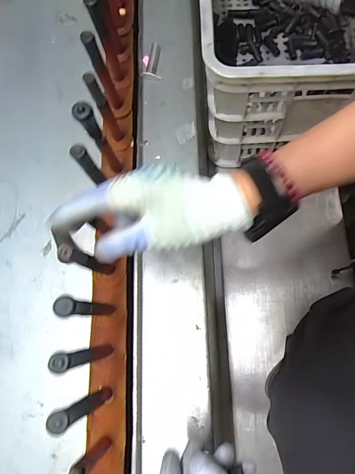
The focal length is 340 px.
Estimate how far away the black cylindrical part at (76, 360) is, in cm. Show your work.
Endpoints: (48, 368), (110, 345)
Physical size ≈ 7.3 cm
Apparent size = √((110 - 48)² + (368 - 345)²) = 66 px
Distance from the camera = focal length × physical size / apparent size = 340 × 7.3 / 66 = 37.6 cm
